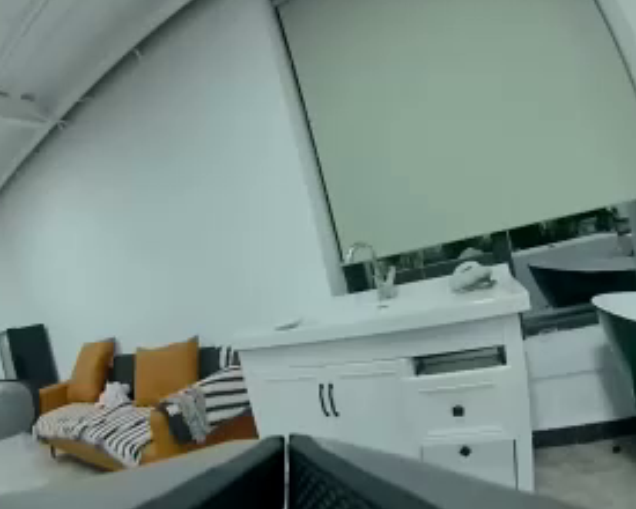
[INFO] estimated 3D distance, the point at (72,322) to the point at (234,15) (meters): 2.85
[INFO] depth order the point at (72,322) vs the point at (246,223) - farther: point at (72,322)
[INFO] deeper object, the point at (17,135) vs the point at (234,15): point at (17,135)
